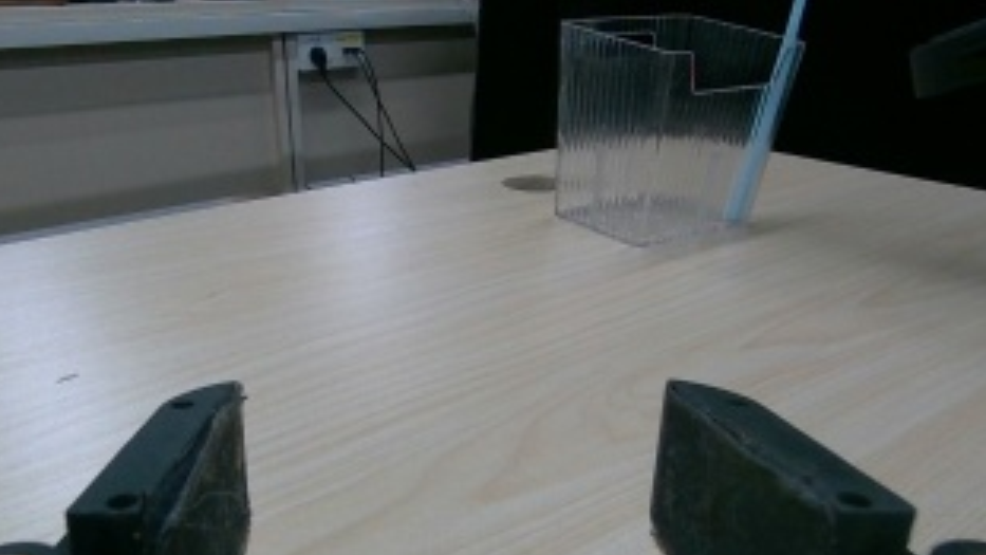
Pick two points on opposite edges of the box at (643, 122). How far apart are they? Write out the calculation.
True size ≈ 12.4 cm
Edge pixels: (559, 122), (778, 122)
Size in the image = 778 - 559 = 219 px
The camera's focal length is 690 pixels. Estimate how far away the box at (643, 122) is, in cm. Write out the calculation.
Distance = focal length * true size / size in the image = 690 * 12.4 / 219 = 39.1 cm
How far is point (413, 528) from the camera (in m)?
0.20
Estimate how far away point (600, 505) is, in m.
0.21
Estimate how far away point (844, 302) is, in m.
0.34
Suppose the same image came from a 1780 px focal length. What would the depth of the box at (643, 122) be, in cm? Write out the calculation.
Distance = focal length * true size / size in the image = 1780 * 12.4 / 219 = 100.8 cm
